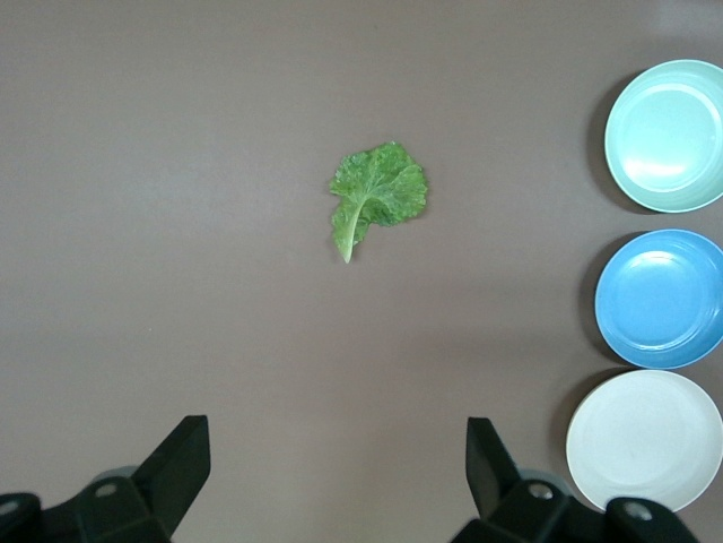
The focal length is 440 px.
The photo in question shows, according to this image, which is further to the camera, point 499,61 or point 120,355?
point 120,355

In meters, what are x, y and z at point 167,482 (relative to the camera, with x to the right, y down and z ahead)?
(-0.055, 0.057, 0.121)

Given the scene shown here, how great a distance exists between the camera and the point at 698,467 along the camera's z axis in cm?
63.7

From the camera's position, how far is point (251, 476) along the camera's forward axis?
651 millimetres

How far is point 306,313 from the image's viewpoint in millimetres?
627

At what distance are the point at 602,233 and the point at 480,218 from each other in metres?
0.176

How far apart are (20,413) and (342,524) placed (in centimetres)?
50.5

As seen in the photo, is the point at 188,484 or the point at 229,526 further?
the point at 229,526

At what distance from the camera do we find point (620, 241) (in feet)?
2.027

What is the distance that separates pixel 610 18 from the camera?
0.587m

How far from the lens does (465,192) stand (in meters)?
0.610

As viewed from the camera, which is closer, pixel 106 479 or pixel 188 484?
pixel 106 479

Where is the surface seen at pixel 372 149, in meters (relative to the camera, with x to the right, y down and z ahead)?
(0.010, -0.174, 0.603)

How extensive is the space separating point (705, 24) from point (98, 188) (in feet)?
2.819

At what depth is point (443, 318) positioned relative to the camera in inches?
24.72

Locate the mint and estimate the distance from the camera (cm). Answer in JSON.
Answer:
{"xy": [670, 136], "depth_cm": 59.4}

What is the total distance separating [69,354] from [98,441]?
0.137m

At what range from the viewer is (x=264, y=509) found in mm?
656
